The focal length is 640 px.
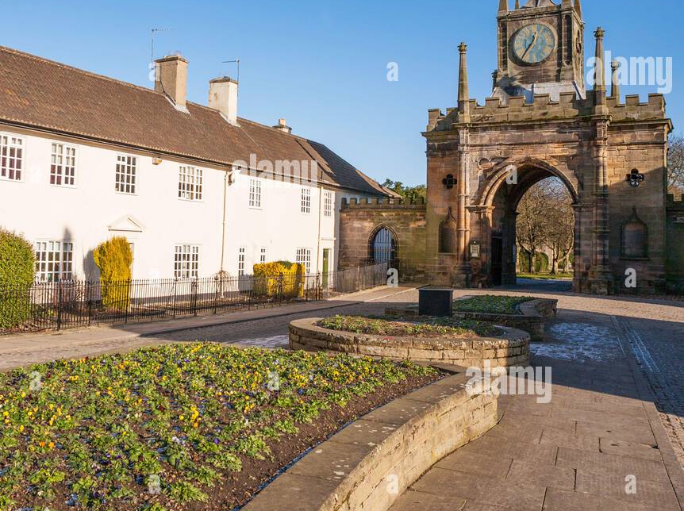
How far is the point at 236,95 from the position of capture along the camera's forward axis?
35084 millimetres

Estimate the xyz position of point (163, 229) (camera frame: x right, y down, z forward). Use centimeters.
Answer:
(-711, -102, 2497)

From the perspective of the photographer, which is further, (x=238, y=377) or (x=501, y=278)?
(x=501, y=278)

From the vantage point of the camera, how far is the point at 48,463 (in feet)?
17.2

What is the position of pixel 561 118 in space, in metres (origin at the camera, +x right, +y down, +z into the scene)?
(11.31, -7.16, 34.42)

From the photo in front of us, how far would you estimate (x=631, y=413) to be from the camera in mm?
10146

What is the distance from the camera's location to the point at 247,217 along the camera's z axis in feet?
100

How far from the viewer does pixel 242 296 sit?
28.7 meters

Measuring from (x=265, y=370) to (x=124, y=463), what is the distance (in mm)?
3806

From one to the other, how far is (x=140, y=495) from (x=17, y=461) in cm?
130

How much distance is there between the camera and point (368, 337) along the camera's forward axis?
35.8 feet

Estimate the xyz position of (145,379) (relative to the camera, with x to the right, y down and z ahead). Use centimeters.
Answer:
(-252, 159, 816)

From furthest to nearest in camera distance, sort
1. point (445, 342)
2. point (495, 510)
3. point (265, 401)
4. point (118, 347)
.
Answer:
1. point (118, 347)
2. point (445, 342)
3. point (265, 401)
4. point (495, 510)

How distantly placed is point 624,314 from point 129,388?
2107 centimetres

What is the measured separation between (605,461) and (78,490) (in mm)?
5910

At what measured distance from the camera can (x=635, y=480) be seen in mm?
7315

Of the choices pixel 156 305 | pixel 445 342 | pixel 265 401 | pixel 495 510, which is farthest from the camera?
pixel 156 305

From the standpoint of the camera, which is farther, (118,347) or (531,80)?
(531,80)

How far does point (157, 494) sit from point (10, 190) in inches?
678

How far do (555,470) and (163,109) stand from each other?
2528 cm

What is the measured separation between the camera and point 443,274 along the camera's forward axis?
37361 millimetres

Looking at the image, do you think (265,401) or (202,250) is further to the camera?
(202,250)

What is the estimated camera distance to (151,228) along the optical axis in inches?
961
